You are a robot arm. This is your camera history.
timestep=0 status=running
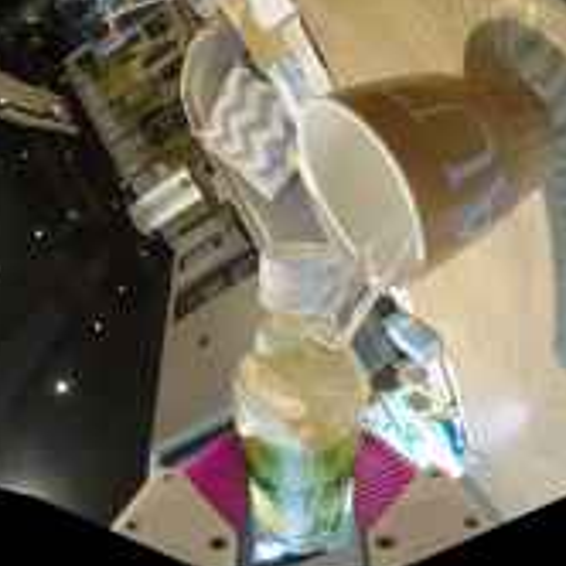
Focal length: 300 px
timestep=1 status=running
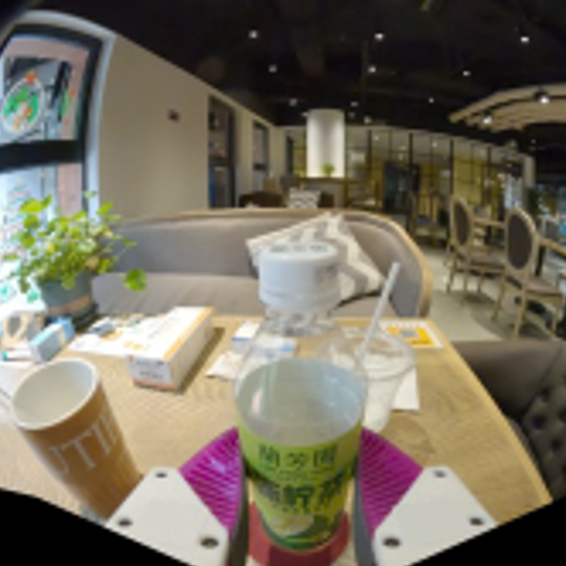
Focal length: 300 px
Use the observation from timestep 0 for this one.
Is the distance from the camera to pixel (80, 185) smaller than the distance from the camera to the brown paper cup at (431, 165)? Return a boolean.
false

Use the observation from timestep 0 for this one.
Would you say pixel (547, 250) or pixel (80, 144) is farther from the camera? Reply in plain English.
Measured from the camera, the farther of pixel (547, 250) and pixel (80, 144) is pixel (80, 144).

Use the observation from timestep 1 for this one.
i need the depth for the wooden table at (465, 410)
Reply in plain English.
The wooden table at (465, 410) lies at roughly 1.0 feet from the camera.

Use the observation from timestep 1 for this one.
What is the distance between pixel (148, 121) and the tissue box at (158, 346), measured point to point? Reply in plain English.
The 3D distance between pixel (148, 121) and the tissue box at (158, 346) comes to 8.2 feet.

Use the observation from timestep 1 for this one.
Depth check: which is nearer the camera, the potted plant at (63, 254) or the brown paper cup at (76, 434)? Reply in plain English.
For the potted plant at (63, 254) versus the brown paper cup at (76, 434), closer to the camera is the brown paper cup.

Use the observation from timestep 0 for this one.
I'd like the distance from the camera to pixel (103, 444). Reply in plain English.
The distance between the lens and pixel (103, 444) is 6.1 feet.

